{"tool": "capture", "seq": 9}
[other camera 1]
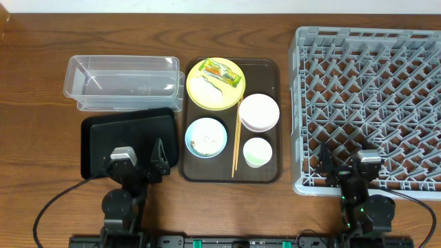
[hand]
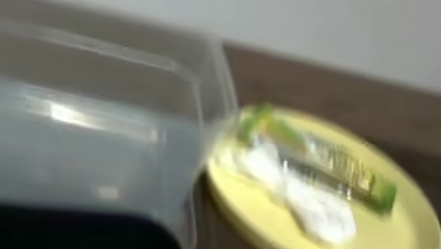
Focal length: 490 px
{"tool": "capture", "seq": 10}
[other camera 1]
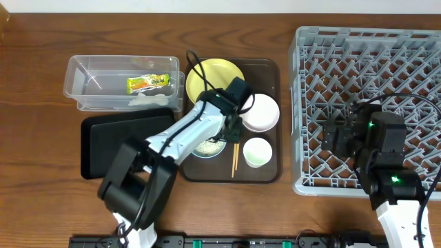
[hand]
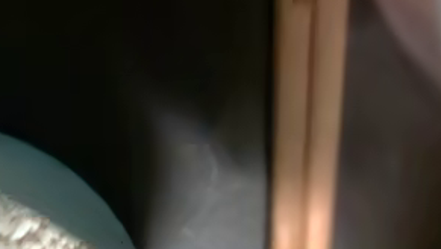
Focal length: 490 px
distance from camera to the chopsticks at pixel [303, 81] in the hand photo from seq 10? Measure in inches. 4.7
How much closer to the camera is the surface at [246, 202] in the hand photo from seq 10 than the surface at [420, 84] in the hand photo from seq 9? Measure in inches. 22.6
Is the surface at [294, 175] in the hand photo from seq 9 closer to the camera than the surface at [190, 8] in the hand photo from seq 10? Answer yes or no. No
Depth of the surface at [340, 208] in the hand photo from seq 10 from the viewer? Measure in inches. 5.2
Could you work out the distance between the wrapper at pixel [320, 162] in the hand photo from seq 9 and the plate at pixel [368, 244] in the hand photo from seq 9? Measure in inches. 3.2
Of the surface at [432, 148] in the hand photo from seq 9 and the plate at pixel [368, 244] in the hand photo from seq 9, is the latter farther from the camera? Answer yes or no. No
